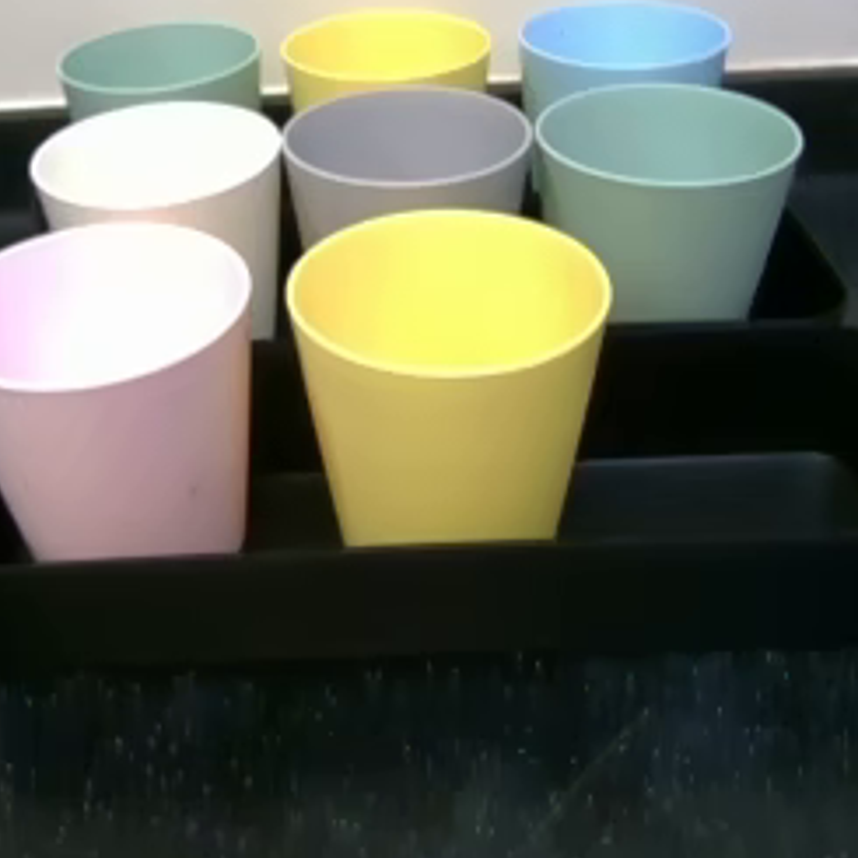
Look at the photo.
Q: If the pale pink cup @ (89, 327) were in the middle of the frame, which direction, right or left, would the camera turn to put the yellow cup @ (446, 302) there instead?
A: right
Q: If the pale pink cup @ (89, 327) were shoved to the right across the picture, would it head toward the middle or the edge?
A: the middle
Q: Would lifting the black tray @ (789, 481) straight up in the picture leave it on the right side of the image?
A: yes
